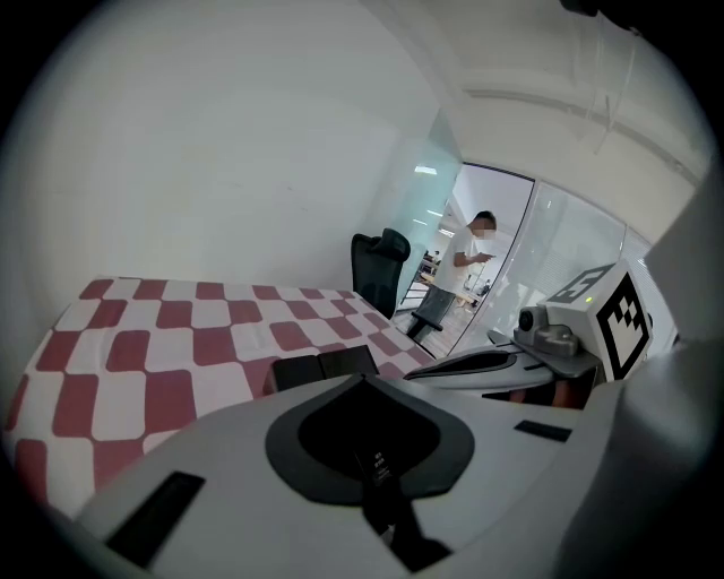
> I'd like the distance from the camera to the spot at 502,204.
1.51m.
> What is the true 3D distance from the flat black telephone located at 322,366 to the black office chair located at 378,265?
0.97m.
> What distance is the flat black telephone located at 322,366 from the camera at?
0.16m.
